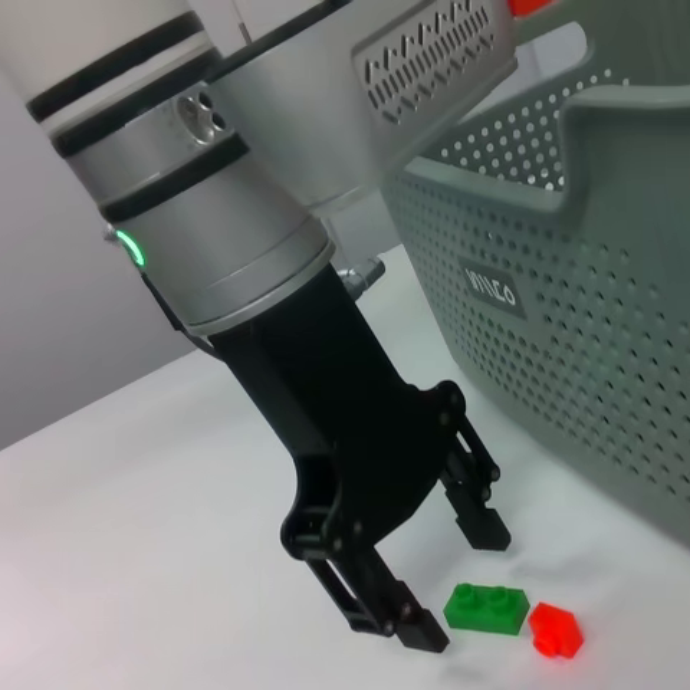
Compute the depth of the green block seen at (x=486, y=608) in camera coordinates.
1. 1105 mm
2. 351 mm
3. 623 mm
2
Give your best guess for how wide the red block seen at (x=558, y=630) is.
19 mm
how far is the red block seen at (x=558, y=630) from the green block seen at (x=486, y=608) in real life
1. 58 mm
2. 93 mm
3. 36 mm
3
